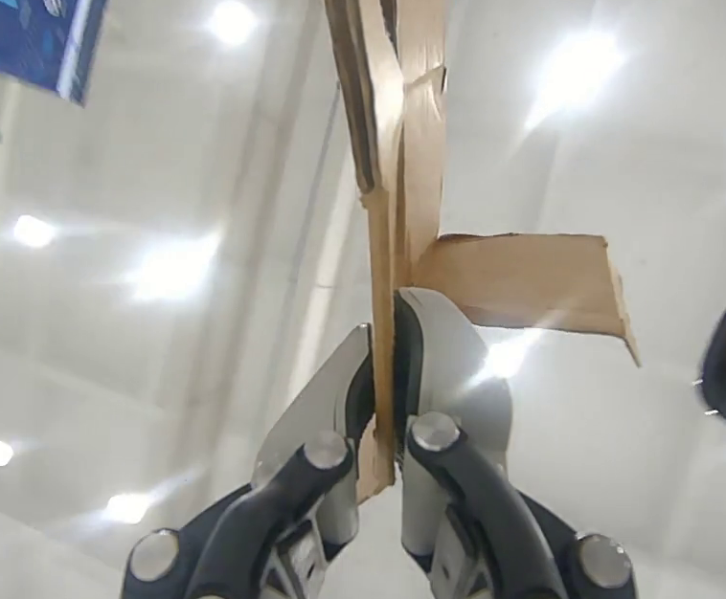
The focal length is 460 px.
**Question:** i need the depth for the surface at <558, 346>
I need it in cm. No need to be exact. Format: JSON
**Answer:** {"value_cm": 343}

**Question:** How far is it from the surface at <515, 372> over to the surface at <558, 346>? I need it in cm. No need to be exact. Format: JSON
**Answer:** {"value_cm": 37}

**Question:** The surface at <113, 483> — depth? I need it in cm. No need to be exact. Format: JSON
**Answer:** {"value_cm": 401}

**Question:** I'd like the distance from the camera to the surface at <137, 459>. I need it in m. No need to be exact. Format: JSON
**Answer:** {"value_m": 4.03}

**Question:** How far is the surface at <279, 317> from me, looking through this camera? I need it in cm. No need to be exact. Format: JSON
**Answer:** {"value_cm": 407}

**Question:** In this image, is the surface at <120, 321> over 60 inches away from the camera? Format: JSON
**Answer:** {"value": true}

